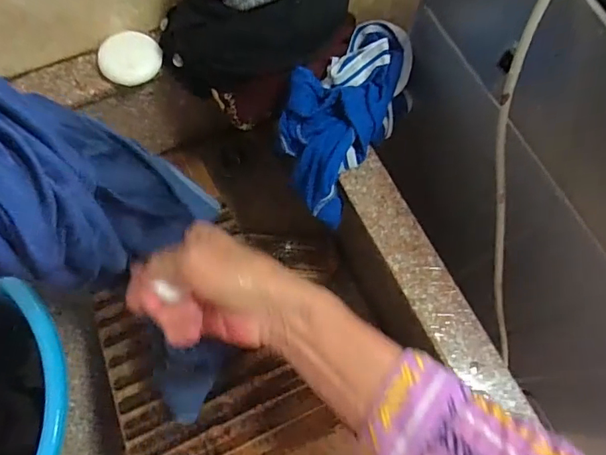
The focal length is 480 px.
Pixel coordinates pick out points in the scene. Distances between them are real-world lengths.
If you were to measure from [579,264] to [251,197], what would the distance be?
0.41 meters

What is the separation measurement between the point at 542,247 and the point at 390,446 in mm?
240

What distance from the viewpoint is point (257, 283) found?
11.36 inches

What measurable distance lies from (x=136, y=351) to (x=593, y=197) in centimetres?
42.6

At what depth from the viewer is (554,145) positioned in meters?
0.40

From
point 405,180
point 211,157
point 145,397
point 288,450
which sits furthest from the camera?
point 211,157

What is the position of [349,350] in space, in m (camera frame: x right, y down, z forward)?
(0.027, 0.073, 0.285)

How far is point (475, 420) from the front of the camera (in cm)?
25.8

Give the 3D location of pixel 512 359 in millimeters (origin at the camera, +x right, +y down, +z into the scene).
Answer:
(203, 127, 467)

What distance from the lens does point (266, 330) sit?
0.982 ft

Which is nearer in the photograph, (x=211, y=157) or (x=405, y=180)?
(x=405, y=180)

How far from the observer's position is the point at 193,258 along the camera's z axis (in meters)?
0.29

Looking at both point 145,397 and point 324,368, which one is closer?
point 324,368

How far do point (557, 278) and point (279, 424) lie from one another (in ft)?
0.88

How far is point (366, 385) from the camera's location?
27.8 centimetres

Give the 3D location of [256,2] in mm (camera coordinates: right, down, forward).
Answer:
(-40, -190, 408)

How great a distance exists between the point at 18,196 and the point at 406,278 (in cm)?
33.5

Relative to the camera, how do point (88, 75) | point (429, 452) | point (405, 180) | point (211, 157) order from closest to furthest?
point (429, 452)
point (88, 75)
point (405, 180)
point (211, 157)

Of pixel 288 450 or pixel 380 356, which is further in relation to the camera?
pixel 288 450

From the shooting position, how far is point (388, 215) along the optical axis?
46.0cm

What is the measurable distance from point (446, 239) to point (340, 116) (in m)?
0.20

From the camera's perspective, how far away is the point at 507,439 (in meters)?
0.25

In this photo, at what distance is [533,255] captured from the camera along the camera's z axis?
0.42m
